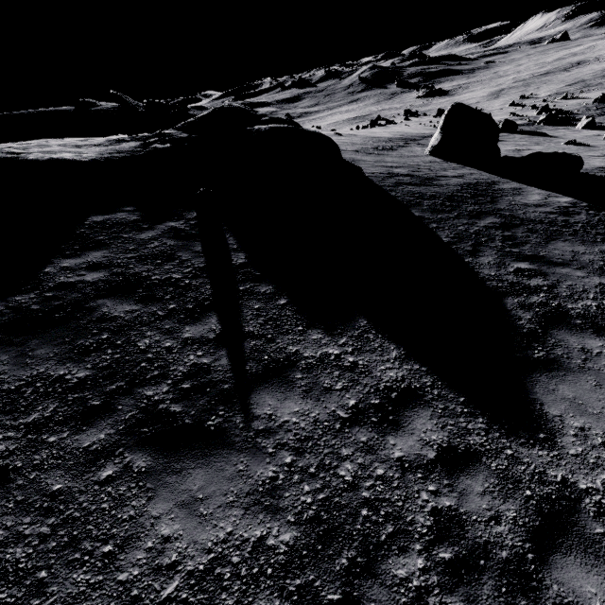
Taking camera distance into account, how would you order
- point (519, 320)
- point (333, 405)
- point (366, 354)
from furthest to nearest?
point (519, 320), point (366, 354), point (333, 405)

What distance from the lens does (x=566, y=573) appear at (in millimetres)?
3291

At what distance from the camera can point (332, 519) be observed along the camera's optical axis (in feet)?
12.1

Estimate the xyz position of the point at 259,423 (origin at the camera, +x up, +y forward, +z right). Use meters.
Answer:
(-1.84, 4.61, -0.66)

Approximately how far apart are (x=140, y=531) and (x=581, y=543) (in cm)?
514

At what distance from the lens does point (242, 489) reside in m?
3.93

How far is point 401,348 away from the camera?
573 cm

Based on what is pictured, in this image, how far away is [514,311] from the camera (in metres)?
6.52

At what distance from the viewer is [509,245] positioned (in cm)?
862

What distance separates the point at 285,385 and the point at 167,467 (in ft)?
6.62

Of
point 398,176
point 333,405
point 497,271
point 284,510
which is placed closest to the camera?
point 284,510

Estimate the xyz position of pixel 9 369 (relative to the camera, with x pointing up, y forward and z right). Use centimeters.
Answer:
(-114, 518, -501)

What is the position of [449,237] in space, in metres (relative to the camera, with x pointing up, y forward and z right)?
(1.91, 8.93, 4.34)

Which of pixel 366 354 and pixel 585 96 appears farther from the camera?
pixel 585 96

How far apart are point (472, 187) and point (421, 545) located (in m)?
12.7

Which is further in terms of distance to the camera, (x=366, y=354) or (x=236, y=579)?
(x=366, y=354)

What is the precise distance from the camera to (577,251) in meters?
8.26

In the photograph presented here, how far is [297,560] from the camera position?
3.40 m

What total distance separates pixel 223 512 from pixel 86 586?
1.48 metres

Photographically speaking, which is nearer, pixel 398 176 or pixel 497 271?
pixel 497 271

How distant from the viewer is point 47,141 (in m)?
17.2

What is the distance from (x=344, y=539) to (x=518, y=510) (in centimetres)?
220

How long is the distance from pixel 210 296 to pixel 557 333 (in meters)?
7.18
